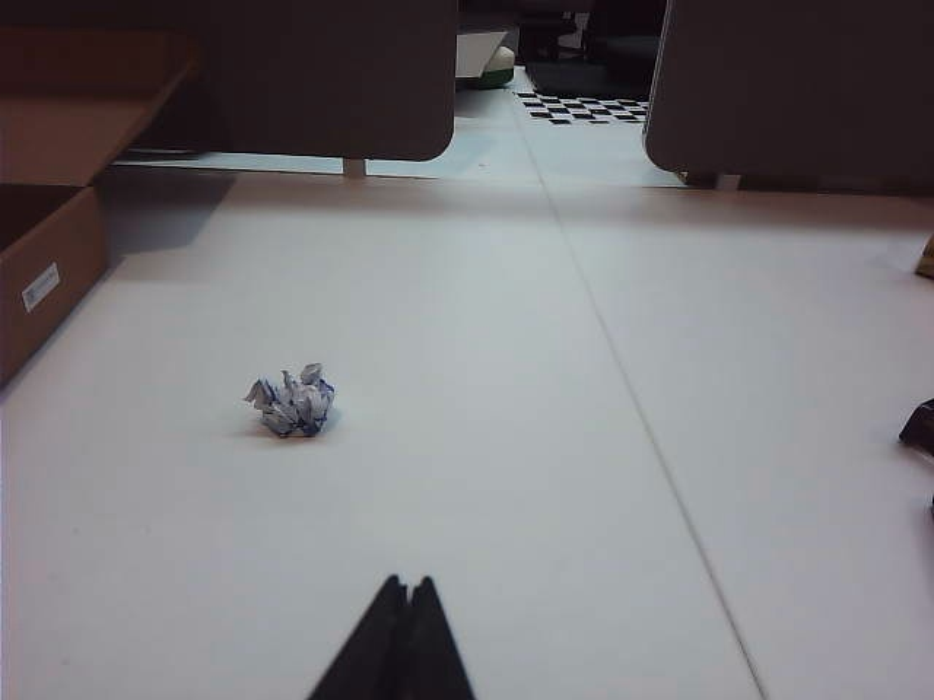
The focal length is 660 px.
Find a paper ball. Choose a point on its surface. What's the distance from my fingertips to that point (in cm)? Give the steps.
Where the fingertips would meet: pixel (413, 606), depth: about 9.6 cm
Paper ball: pixel (291, 403), depth: about 33.7 cm
Ahead = object depth - fingertip depth = 33.7 - 9.6 = 24.1 cm
Right of the fingertips: about -8.5 cm
Down from the fingertips: about -0.9 cm
Distance = sqrt(ahead^2 + right^2 + down^2) = sqrt(24.1^2 + (-8.5)^2 + (-0.9)^2) = 25.6 cm
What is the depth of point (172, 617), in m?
0.249
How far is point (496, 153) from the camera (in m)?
0.805
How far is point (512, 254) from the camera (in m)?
0.556
